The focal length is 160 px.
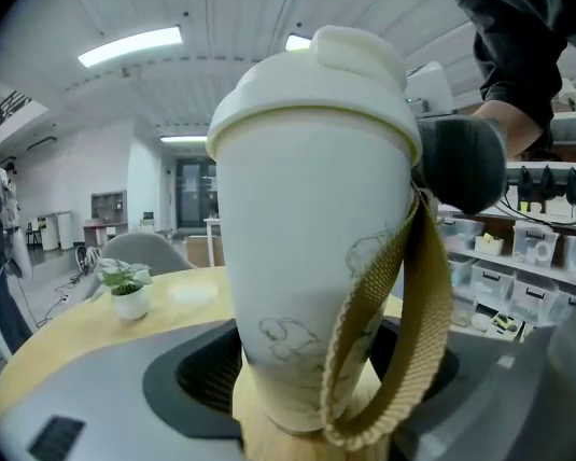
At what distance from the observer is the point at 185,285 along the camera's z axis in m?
0.311

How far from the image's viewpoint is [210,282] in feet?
1.109

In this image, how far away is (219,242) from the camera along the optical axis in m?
2.338

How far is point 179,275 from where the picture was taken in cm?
35.4

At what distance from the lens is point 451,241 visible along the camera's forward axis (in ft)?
4.044

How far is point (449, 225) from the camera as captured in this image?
48.18 inches

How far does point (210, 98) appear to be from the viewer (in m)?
2.453

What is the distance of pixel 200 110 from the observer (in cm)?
279.2

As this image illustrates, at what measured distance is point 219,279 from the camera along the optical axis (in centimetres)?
35.5

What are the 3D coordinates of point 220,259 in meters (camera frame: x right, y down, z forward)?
(-1.021, 0.421, 2.368)
